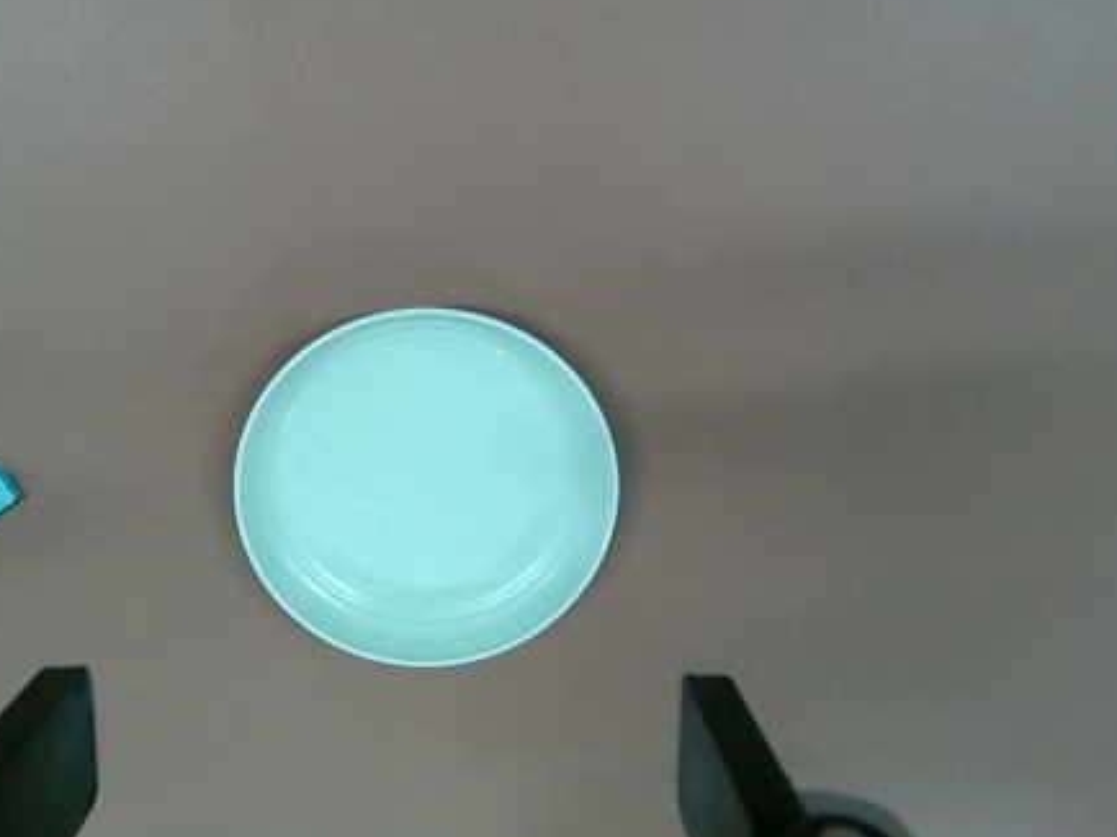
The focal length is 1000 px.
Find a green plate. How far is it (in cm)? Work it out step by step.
Location: (428, 488)
Edges: (235, 488), (621, 488)
Size in the image = 621 - 235 = 386 px
Actual size ≈ 19.9 cm
Distance = focal length * actual size / size in the image = 1000 * 19.9 / 386 = 51.6 cm
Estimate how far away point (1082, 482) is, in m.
0.54
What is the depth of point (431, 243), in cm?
50.6
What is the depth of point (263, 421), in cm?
50.5
